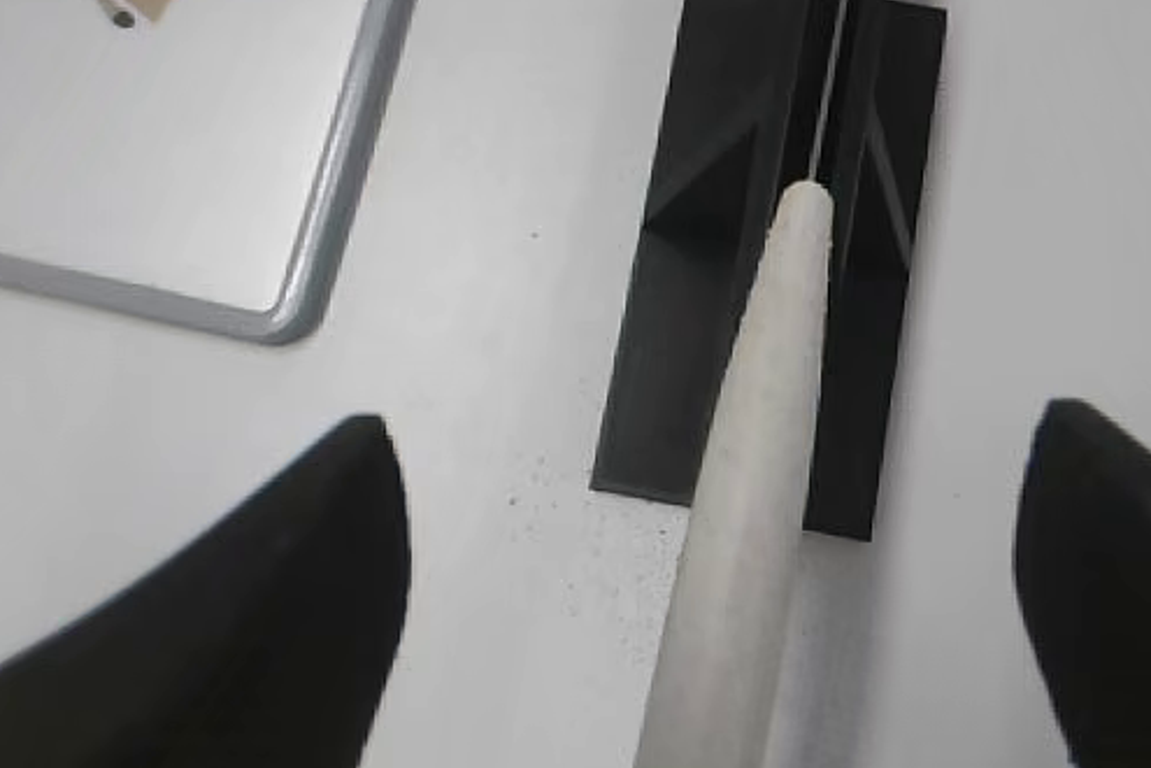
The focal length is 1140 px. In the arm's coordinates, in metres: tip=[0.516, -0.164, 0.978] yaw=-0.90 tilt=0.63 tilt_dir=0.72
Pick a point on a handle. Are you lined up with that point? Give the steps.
Handle: at (752, 510)
Where the gripper would land, going straight down: (727, 493)
Offset right in the picture ≈ 0.003 m
Offset up in the picture ≈ -0.002 m
Picture right, in the arm's axes = (cos(yaw), sin(yaw)) = (cos(-0.90), sin(-0.90)) = (0.622, -0.783)
Picture up, in the arm's axes = (-sin(yaw), cos(yaw)) = (0.783, 0.622)
Move = offset right × picture right + offset up × picture up = 0.003 × (0.622, -0.783) + (-0.002) × (0.783, 0.622) = (0.000, -0.004) m
Goal = tip + move = (0.516, -0.164) + (0.000, -0.004) = (0.516, -0.168) m
Distance to move = √(0.000² + (-0.004)²) = 0.004 m
Lined up (within 0.02 m)? 0.004 < 0.02, so yes
